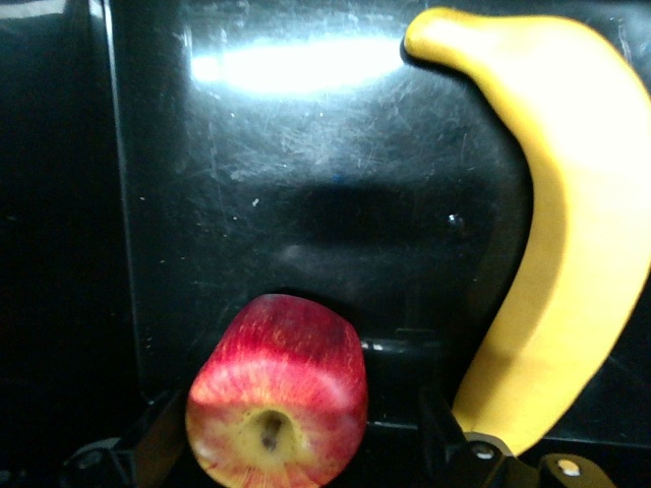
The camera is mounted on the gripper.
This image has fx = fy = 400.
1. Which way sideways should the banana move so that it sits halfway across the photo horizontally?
Left.
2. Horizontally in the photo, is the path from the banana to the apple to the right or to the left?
Left.
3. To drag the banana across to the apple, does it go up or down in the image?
Down.
